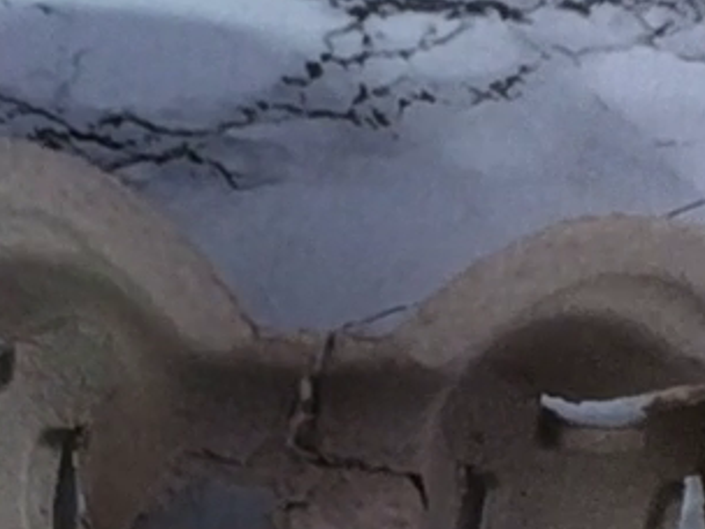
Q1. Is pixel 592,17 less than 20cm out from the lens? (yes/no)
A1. yes

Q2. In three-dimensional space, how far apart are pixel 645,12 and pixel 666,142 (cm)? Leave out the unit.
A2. 2.4

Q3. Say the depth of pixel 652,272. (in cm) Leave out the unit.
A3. 8.7

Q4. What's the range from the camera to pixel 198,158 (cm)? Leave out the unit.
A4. 12.5

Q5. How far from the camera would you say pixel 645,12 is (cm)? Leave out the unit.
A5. 13.6

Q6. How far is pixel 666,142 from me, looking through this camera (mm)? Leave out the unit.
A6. 138

